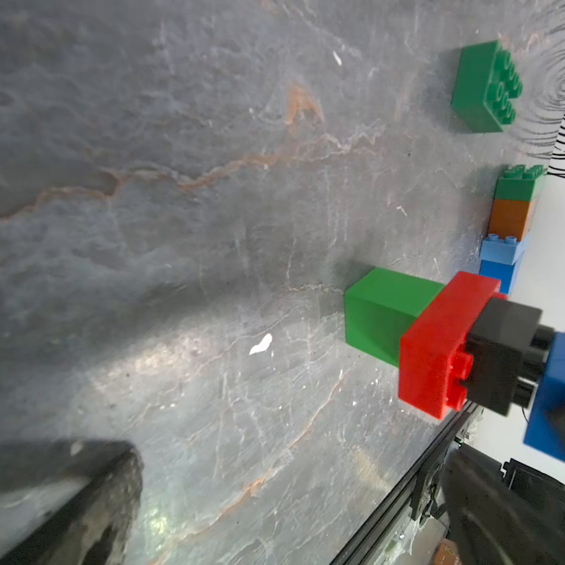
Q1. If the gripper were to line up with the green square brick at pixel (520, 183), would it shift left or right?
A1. Easy: right.

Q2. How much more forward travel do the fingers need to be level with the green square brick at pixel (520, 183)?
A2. 25.7 cm in the pointing direction.

